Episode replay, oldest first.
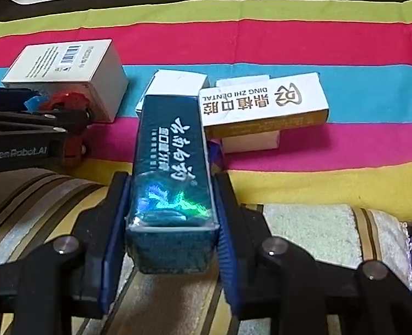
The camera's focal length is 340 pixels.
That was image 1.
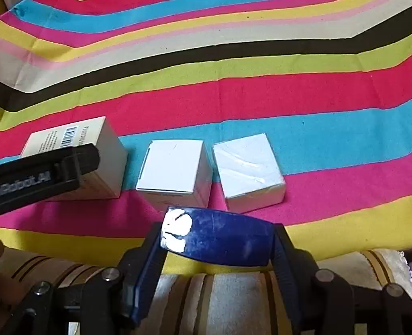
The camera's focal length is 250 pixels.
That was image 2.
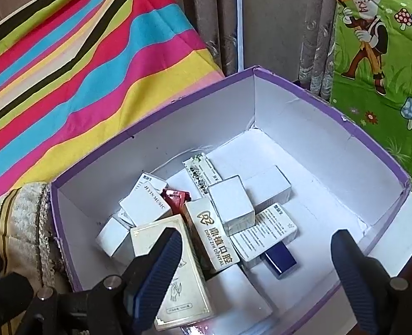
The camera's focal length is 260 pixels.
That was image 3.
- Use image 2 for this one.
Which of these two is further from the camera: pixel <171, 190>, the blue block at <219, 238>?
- pixel <171, 190>
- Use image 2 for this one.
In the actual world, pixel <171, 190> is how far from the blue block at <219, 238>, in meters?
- 0.059 metres
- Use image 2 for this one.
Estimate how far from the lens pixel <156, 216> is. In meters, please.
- 0.186 metres
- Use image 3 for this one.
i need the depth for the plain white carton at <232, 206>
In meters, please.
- 0.235 metres
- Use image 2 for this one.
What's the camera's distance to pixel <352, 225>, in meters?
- 0.149 metres
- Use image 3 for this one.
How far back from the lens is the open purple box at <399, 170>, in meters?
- 0.189 metres
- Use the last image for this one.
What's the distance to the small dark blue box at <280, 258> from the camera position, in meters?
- 0.229 metres
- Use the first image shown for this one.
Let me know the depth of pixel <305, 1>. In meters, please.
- 0.324 metres
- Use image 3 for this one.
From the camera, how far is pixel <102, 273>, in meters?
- 0.244 metres
